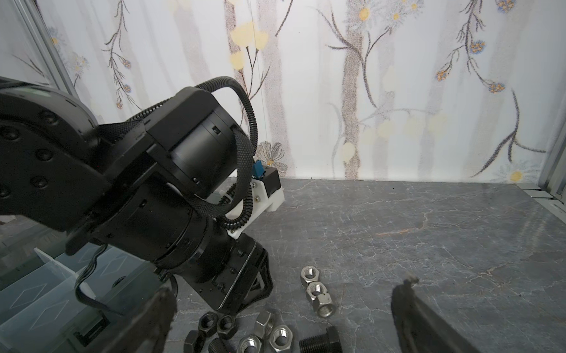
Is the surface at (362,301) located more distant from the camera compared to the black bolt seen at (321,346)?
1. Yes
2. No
1.
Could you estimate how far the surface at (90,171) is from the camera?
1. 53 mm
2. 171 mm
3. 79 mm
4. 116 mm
4.
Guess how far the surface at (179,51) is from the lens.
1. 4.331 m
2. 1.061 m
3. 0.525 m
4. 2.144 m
3.
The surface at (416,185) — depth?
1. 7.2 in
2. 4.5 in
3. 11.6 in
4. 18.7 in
4.
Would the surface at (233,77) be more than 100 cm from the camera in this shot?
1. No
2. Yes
1.
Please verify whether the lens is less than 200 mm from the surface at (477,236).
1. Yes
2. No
2.
